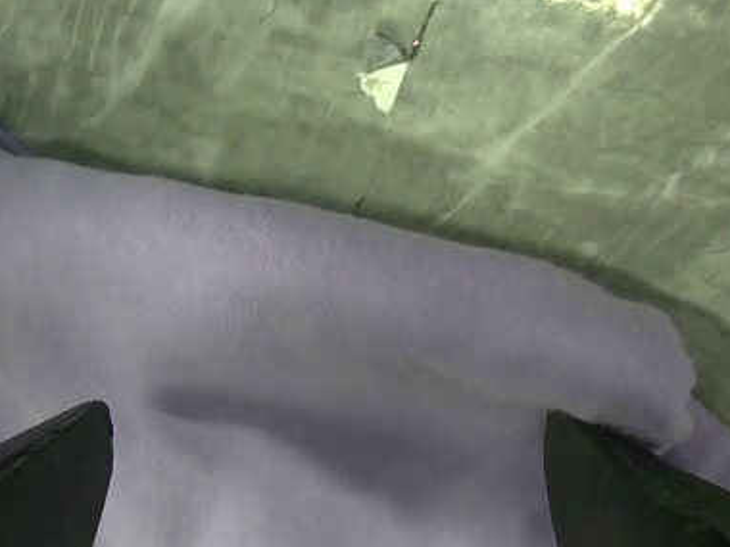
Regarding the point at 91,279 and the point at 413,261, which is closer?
the point at 413,261

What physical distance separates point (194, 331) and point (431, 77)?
71 mm

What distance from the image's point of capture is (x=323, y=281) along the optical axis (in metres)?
0.15

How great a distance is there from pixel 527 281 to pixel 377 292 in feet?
0.09

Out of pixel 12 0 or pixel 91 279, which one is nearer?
pixel 91 279

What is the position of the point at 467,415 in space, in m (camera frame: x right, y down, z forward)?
(0.021, 0.029, 0.151)

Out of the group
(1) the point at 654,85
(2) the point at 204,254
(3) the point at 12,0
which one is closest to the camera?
(1) the point at 654,85

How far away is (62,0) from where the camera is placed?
0.18 m

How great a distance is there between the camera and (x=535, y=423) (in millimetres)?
145

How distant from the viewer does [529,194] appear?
0.15 m

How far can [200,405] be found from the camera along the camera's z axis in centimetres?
17.2

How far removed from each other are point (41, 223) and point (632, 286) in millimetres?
125

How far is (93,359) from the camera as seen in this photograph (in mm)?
175

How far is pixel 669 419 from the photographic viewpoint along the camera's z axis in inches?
5.11

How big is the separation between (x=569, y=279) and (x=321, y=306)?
4.7cm

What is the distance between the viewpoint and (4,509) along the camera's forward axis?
101 millimetres

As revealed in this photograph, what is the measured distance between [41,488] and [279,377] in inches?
2.29

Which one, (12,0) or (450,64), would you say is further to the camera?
(12,0)

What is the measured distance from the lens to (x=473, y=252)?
5.67 inches

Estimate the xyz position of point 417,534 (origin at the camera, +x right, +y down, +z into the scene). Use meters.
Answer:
(0.012, 0.058, 0.164)

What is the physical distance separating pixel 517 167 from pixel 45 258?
10.4cm

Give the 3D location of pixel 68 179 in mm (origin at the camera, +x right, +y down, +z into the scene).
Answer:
(-67, -21, 170)

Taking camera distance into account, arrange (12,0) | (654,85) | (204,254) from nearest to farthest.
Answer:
1. (654,85)
2. (204,254)
3. (12,0)
